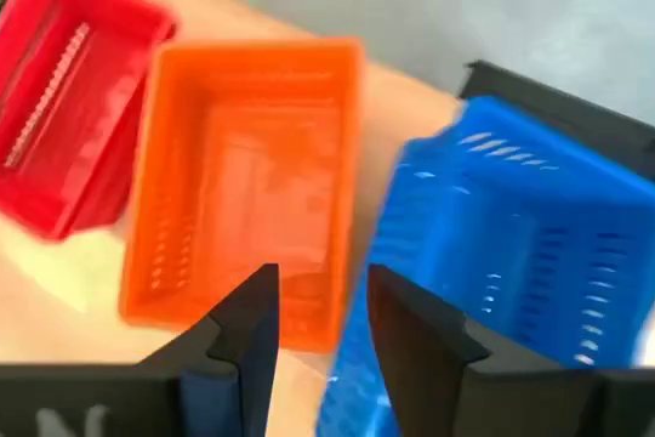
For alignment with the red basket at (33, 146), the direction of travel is left.
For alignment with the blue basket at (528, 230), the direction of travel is right.
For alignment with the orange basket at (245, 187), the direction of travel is left.
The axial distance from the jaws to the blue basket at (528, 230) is 11.1 centimetres.
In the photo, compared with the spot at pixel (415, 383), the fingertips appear higher.
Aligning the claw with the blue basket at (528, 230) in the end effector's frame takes 13.0 centimetres right and 3.0 centimetres down.
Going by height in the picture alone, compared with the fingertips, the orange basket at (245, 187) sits higher.
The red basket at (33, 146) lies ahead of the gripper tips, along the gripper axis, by 19.2 centimetres.
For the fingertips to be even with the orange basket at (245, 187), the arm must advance 14.5 centimetres.
